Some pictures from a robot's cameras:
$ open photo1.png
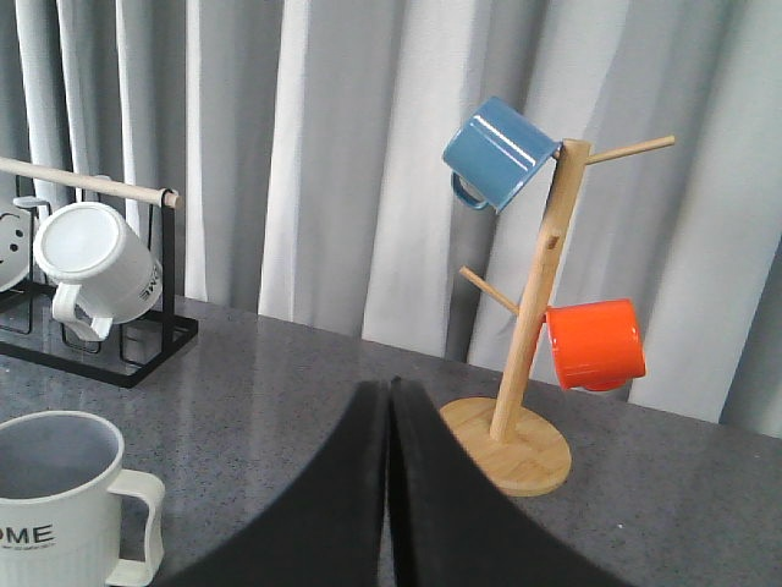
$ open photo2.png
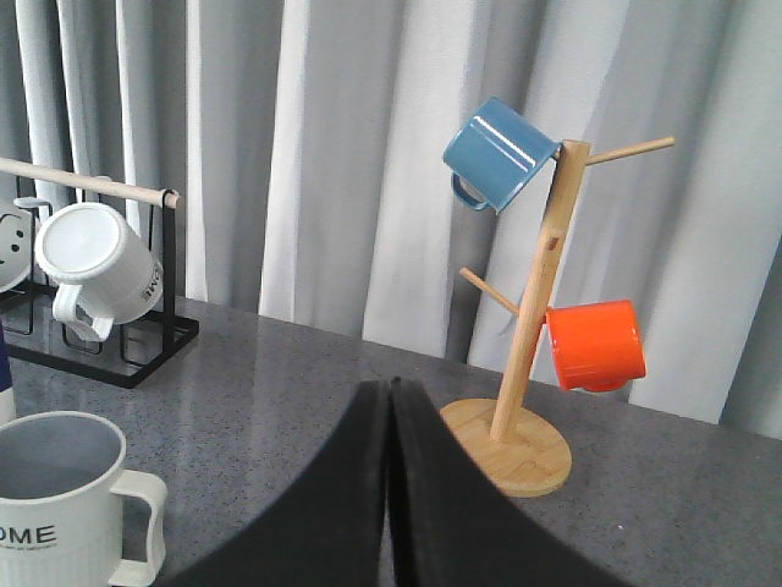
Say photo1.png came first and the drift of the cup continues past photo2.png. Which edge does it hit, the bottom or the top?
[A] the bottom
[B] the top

[A]

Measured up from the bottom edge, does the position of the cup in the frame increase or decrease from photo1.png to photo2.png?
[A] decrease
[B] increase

[A]

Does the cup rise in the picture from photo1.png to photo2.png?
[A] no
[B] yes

[A]

